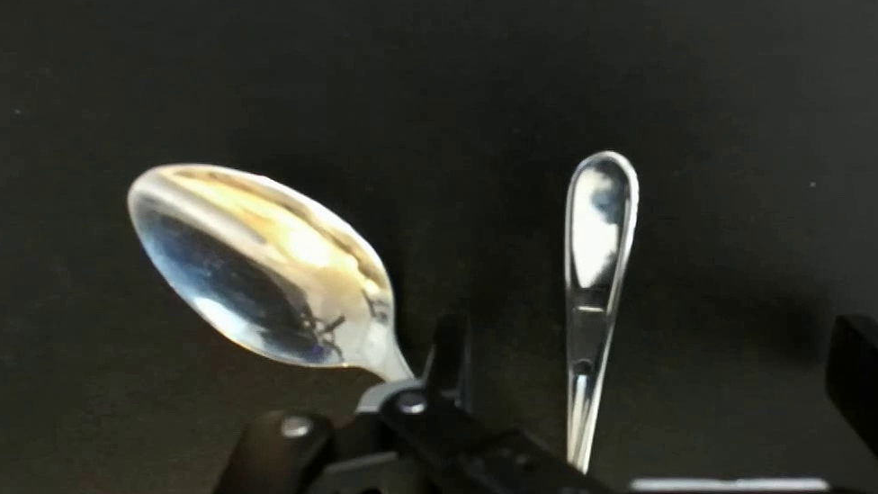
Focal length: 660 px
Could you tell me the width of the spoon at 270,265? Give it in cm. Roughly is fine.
4 centimeters.
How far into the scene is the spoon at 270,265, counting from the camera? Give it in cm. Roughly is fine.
14 centimeters.
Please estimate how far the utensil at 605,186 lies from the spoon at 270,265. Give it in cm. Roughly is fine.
8 centimeters.
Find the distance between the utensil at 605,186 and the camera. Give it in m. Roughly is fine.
0.16 meters.
